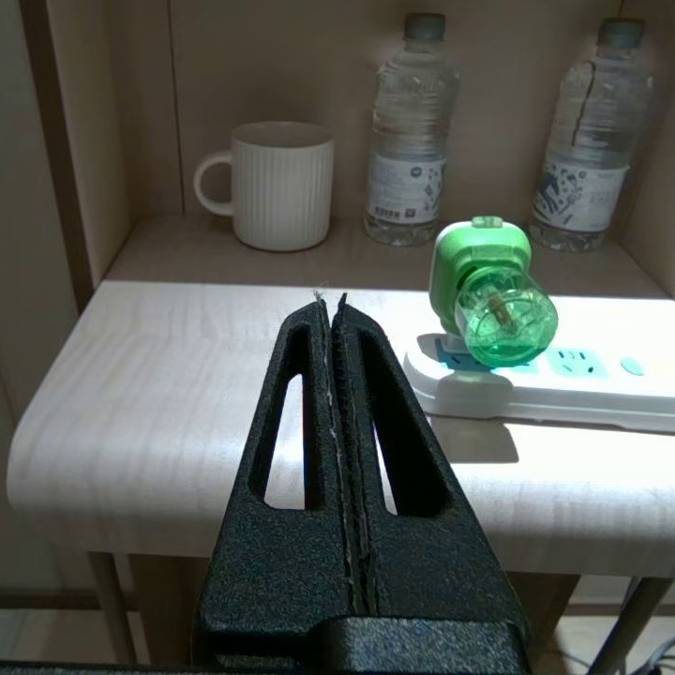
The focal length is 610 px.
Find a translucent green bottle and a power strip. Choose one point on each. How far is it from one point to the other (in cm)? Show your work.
Translucent green bottle: at (488, 301), depth ≈ 30.4 cm
Power strip: at (585, 385), depth ≈ 34.5 cm
Gap across the image ≈ 8.3 cm
Depth gap = 34.5 - 30.4 = 4.1 cm
Total distance = √(gap across the image² + depth gap²) = √(8.3² + 4.1²) = 9.3 cm
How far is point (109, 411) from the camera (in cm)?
36.6
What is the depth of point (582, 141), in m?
0.500
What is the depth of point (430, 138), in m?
0.508
